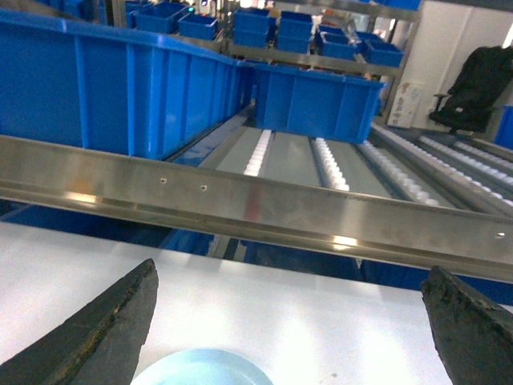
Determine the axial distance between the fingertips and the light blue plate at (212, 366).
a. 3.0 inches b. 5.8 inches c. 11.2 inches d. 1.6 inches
b.
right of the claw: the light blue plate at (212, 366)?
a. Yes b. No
b.
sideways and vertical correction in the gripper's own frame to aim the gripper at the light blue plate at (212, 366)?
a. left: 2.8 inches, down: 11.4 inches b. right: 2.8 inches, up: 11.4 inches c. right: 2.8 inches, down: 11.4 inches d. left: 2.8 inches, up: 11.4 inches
a.
